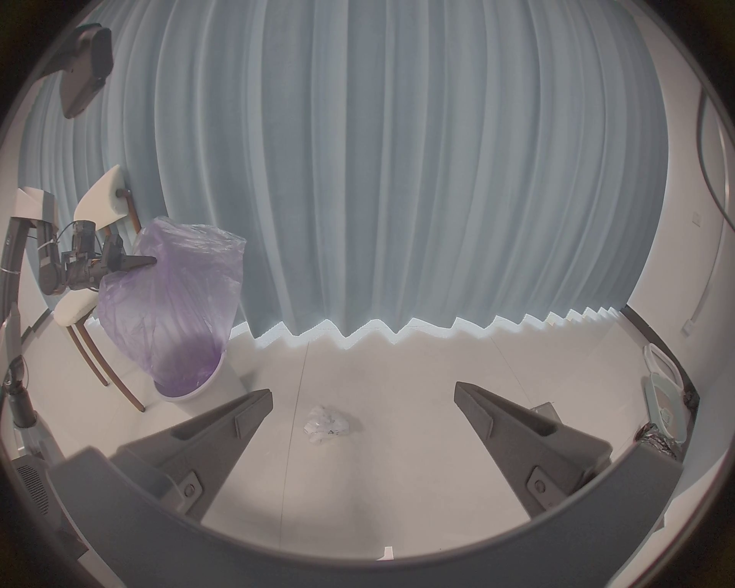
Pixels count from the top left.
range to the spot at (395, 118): 39.3 centimeters
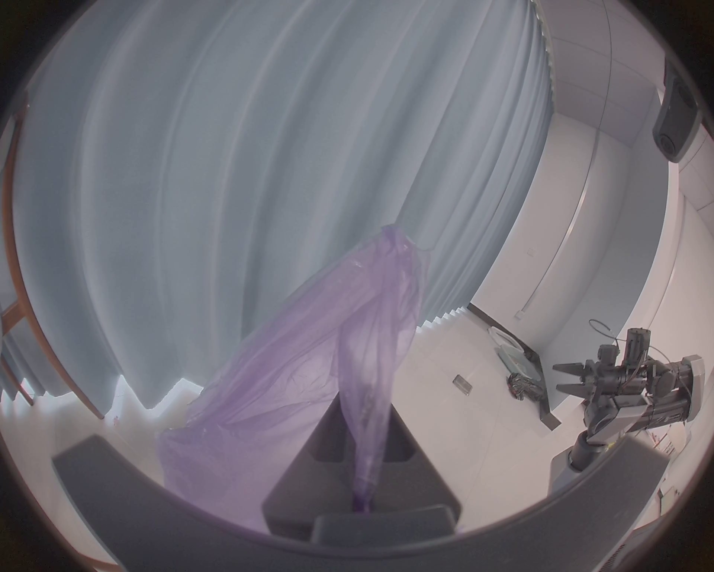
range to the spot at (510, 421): 73.4 centimeters
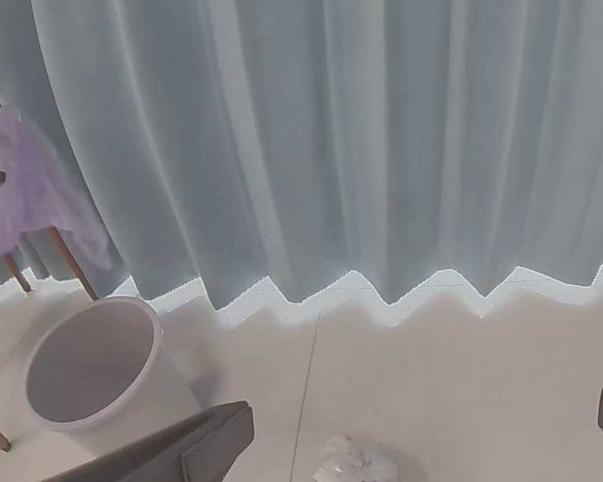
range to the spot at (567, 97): 46.1 centimeters
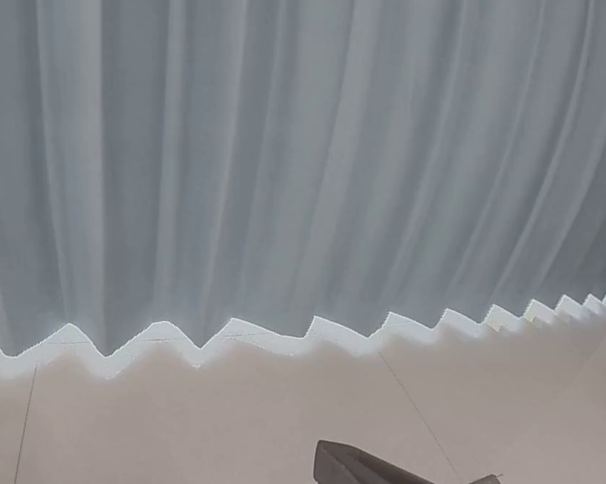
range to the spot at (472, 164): 77.3 centimeters
